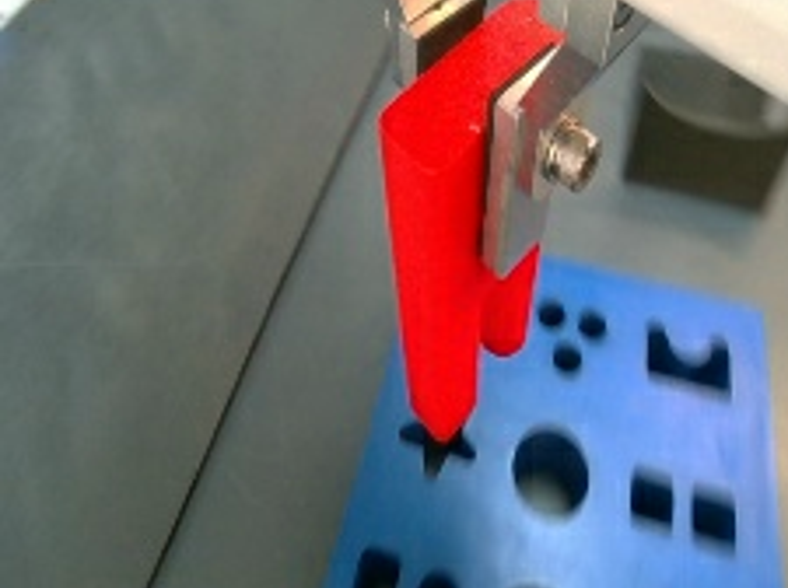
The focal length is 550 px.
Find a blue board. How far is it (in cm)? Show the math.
Position in the image: (590, 568)
Edge pixels: (348, 509), (775, 509)
Apparent size = 775 − 348 = 427 px
True size ≈ 23.2 cm
Distance from the camera = focal length × true size ÷ apparent size = 550 × 23.2 ÷ 427 = 29.9 cm
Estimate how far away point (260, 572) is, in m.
0.339
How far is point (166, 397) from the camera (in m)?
0.355
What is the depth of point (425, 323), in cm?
15.2
